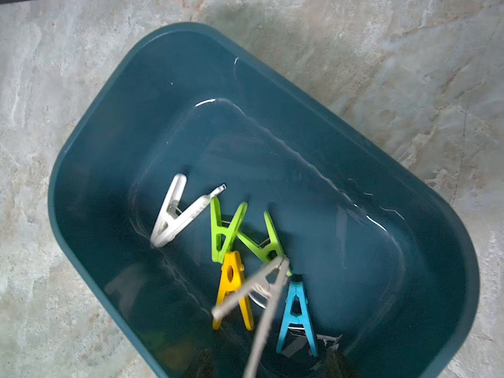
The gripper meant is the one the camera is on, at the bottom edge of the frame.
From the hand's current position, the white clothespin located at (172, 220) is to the left.
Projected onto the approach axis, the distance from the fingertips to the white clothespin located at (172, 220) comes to 12 centimetres.
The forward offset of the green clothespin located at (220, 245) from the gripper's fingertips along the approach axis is 11 centimetres.
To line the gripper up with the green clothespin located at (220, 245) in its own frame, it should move 3 centimetres left and 2 centimetres down.
